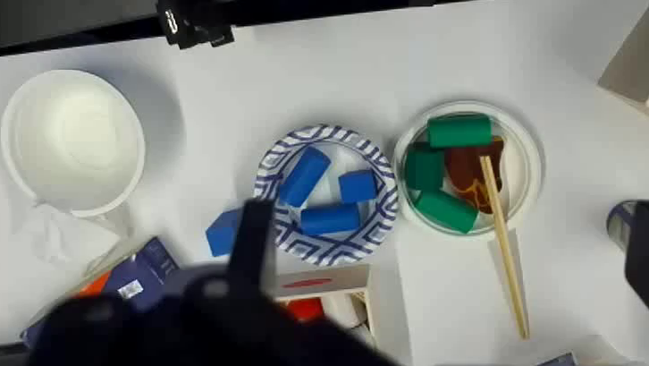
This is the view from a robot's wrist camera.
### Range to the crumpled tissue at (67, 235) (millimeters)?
Roughly 736 millimeters.

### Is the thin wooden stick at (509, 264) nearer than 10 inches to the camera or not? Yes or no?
No.

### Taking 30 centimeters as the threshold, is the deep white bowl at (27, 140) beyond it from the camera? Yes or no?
Yes.

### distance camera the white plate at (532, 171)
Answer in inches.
Roughly 26.9 inches.

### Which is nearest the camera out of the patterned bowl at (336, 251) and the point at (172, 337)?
The point at (172, 337).

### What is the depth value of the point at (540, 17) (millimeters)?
Roughly 650 millimeters.

